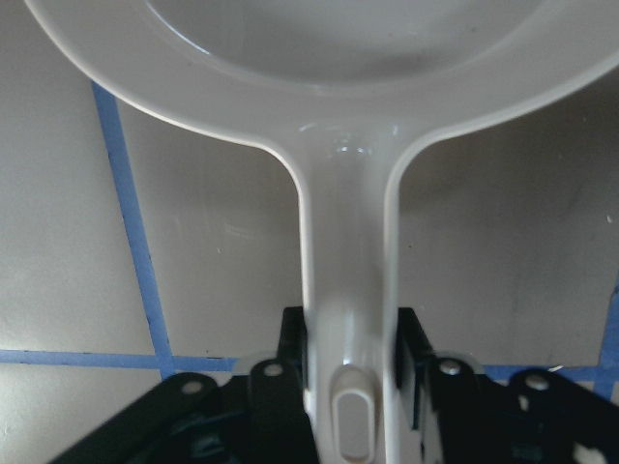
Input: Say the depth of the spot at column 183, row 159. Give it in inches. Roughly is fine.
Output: 8 in
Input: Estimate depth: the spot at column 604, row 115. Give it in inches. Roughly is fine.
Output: 7 in
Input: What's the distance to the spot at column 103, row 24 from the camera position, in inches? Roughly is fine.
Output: 6 in
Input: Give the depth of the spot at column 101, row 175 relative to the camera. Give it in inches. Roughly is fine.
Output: 9 in
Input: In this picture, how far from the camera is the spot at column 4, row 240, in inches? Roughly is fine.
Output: 9 in
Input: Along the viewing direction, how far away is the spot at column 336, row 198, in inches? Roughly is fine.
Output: 6 in
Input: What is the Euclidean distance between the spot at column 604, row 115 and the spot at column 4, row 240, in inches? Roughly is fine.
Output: 12 in
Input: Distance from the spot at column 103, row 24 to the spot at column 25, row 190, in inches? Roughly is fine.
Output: 5 in
